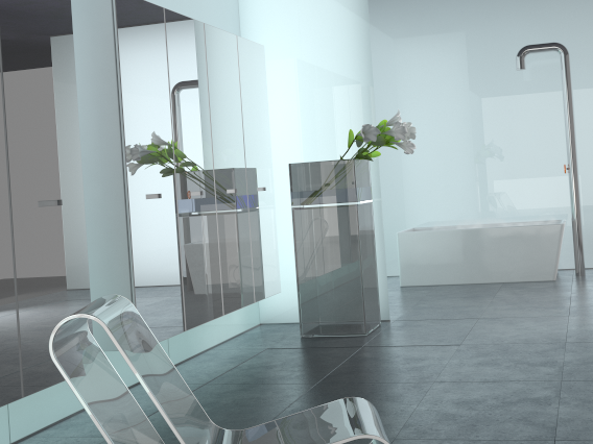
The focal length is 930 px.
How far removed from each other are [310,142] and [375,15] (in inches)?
167

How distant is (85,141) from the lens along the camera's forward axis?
574 cm

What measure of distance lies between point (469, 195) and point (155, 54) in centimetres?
677

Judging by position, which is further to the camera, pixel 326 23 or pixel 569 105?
pixel 569 105

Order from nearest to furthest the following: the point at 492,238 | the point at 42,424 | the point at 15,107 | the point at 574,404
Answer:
the point at 15,107 → the point at 574,404 → the point at 42,424 → the point at 492,238

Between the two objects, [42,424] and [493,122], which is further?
[493,122]

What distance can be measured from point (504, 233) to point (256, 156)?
4.07 metres

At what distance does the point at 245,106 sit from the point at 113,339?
176 inches

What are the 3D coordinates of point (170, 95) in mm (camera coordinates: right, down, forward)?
(-858, -867, 6313)

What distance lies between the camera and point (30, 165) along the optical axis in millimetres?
4703

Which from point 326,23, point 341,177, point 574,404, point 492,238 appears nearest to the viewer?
point 574,404

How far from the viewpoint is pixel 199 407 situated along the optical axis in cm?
408

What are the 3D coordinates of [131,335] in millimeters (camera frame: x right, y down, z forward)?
(-656, 448, 3727)

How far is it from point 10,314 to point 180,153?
2.19 m

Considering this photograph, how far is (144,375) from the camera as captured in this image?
11.6ft

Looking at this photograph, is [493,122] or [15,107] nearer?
[15,107]

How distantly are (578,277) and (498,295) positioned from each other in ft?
5.18

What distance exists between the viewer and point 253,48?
7945mm

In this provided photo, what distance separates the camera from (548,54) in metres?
11.6

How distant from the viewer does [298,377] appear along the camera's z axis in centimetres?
632

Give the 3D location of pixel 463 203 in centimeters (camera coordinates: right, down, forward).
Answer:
(218, -24, 1207)

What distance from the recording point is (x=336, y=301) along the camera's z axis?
7843 mm

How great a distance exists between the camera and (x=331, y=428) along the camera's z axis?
3.71m
